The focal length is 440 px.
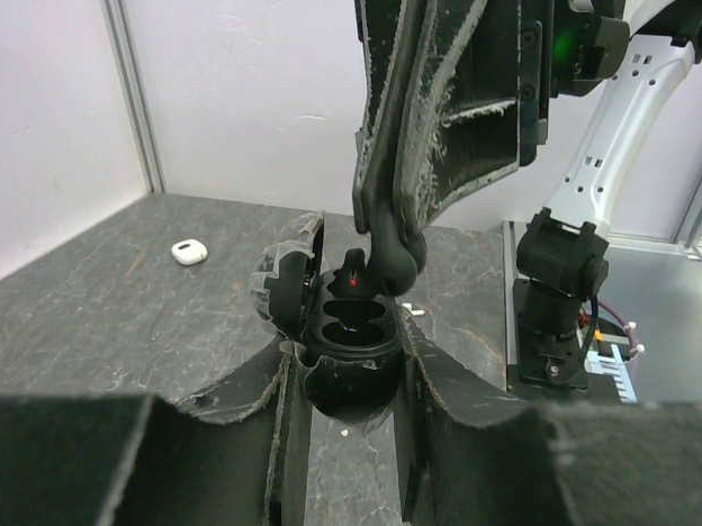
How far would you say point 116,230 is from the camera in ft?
2.534

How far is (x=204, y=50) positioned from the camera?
78.9cm

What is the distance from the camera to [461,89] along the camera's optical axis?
14.6 cm

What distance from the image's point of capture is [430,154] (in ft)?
0.384

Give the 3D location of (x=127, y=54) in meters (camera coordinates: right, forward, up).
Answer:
(-0.415, 0.820, 0.388)

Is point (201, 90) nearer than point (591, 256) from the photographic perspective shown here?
No

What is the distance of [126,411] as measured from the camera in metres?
0.034

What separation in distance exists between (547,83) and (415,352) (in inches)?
4.87

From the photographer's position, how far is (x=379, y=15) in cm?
13.4

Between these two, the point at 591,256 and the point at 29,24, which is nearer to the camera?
the point at 591,256

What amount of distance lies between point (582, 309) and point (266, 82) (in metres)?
0.634

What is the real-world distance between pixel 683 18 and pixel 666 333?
0.355 metres

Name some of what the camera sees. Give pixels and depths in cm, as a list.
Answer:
- small red light [353, 283]: 12.5 cm
- black charging case [351, 328]: 11.2 cm

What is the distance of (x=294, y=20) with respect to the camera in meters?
0.723

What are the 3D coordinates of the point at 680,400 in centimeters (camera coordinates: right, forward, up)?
(34.1, 44.5, -14.3)

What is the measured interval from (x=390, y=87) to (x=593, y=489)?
110 millimetres

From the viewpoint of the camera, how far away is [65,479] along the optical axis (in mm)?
31

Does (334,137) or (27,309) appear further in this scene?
(334,137)
